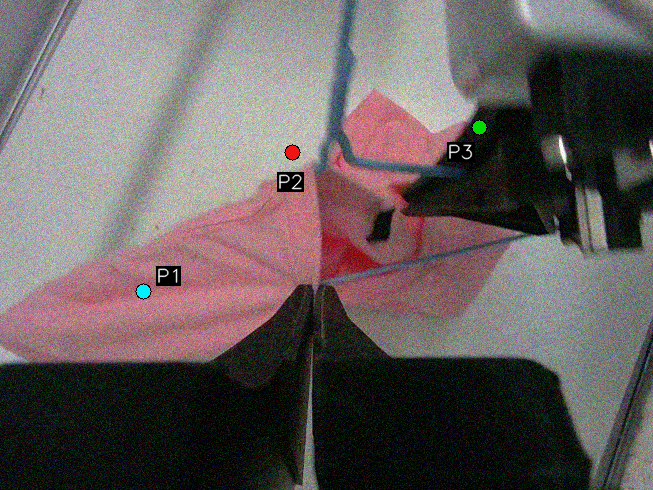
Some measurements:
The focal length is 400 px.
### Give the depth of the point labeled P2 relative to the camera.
42.2 centimeters

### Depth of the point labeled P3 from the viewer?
16.0 centimeters

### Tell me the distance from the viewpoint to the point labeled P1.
31.8 centimeters

